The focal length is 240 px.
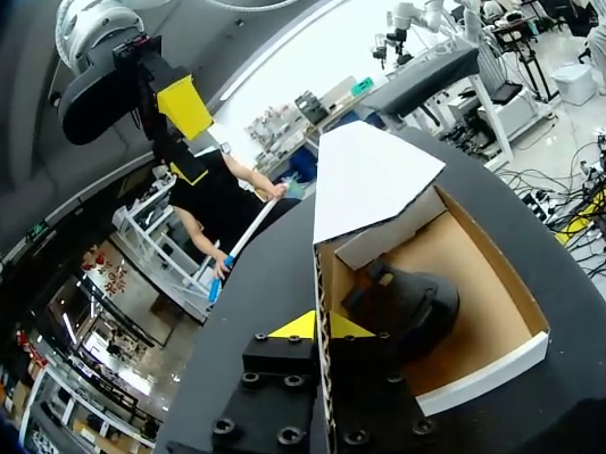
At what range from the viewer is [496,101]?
103.9cm

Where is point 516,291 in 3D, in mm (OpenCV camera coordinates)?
(133, 42, 102)

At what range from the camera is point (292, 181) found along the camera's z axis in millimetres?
4141

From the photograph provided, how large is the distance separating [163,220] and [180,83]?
328.5 cm

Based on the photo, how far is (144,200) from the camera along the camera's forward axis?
2816mm

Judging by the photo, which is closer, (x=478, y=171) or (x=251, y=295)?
(x=478, y=171)

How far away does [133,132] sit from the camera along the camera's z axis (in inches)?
120.83

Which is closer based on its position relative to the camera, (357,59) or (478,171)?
(478,171)

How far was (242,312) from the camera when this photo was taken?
43.9cm

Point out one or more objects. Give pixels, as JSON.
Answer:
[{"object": "stand", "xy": [413, 302]}]

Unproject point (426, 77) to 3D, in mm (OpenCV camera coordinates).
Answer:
(601, -752, 913)

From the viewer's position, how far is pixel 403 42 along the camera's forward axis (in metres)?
0.96

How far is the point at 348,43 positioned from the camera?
11.317 ft

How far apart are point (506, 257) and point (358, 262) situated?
15.3 cm

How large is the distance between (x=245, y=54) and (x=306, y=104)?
5.339 ft

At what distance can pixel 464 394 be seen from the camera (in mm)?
87

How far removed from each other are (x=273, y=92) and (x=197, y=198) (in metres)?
3.94

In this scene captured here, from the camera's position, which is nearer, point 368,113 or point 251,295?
point 251,295
